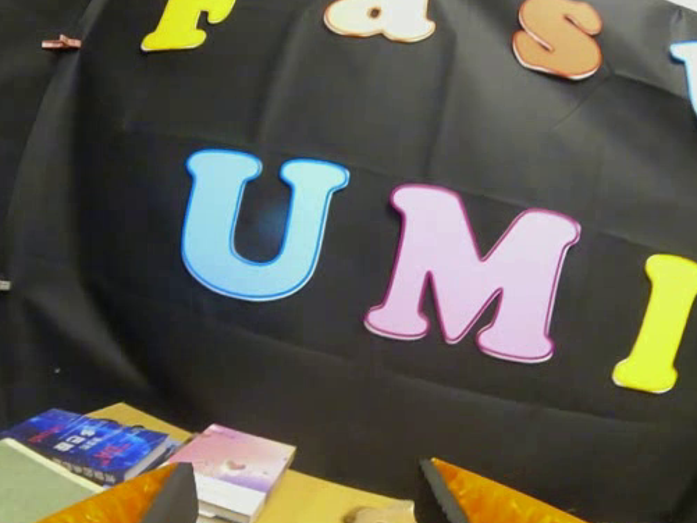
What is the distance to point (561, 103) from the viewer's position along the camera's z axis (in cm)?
78.6

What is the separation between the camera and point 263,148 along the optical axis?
903 millimetres

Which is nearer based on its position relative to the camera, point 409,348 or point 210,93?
point 409,348

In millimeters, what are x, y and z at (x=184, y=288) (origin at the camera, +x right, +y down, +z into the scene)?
(-350, 64, 930)

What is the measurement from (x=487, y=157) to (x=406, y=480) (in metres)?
0.737

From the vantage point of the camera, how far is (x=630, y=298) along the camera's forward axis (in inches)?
29.53

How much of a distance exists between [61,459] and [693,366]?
45.64 inches

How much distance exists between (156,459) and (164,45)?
1.077 m

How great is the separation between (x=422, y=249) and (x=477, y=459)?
0.483 m

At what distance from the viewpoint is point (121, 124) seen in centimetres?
99.0

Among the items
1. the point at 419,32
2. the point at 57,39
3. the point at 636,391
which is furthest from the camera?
the point at 57,39

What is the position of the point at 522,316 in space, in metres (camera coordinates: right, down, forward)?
(0.320, 0.112, 0.790)

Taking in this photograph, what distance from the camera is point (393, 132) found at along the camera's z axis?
849 mm

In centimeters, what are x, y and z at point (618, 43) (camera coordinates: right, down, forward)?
(59.5, -54.9, 75.6)

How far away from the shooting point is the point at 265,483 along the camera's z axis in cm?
56.0

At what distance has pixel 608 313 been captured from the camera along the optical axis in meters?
0.759

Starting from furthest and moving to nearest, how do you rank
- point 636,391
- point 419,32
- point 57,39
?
point 57,39, point 419,32, point 636,391

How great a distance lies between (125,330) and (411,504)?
76.9cm

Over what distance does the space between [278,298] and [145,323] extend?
1.115ft

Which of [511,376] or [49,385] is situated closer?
[511,376]

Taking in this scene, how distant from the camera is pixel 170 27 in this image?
978 millimetres

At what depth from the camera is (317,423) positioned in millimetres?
858

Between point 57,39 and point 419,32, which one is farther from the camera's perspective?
point 57,39
